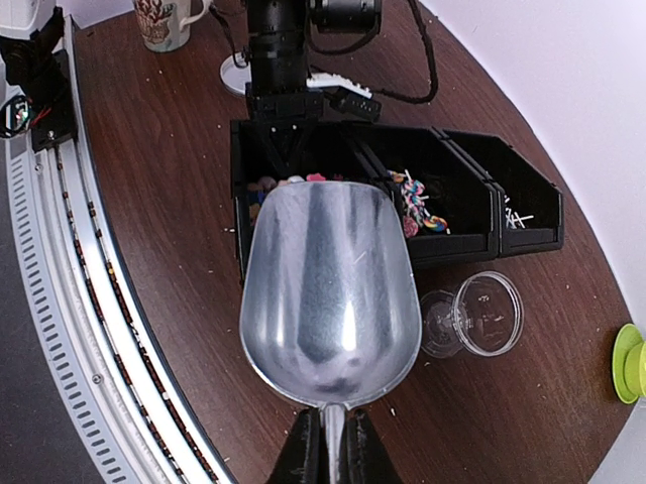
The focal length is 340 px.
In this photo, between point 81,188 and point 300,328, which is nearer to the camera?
point 300,328

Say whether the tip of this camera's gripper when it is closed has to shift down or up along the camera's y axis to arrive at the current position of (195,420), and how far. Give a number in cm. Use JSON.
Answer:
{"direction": "down", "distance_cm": 12.8}

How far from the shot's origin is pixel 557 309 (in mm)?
441

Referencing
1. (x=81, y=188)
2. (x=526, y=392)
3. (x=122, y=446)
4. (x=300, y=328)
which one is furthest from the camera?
(x=526, y=392)

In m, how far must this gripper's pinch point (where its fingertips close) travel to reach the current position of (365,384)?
0.015

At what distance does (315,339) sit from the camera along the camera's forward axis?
0.360 feet

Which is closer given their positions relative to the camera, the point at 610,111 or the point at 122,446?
the point at 122,446

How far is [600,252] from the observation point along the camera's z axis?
20.11 inches

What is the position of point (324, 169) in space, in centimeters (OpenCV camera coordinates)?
(-0.4, -7.9, 38.3)

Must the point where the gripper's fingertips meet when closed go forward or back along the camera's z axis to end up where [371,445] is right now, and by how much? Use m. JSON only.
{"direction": "back", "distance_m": 0.022}

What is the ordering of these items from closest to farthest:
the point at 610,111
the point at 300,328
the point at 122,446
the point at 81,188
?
the point at 300,328, the point at 122,446, the point at 81,188, the point at 610,111

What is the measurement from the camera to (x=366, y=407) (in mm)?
337

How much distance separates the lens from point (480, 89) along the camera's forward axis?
0.562 metres

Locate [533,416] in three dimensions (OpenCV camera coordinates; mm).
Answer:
(287, 248, 374)

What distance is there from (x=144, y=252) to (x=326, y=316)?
29.7cm

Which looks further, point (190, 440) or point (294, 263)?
point (190, 440)

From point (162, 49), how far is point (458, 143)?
1.476ft

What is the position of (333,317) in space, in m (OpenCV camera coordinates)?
(0.002, 0.026, 0.114)

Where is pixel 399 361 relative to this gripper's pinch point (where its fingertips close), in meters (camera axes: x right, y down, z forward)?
(0.020, -0.018, 0.006)

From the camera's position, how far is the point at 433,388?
1.179 ft

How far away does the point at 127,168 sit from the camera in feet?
1.178

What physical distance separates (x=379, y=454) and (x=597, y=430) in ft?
2.014

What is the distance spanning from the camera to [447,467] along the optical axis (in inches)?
12.99

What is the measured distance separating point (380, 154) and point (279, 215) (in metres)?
0.293

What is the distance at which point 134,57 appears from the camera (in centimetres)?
41.3

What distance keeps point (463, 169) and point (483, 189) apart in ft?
0.127

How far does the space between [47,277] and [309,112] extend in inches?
13.37
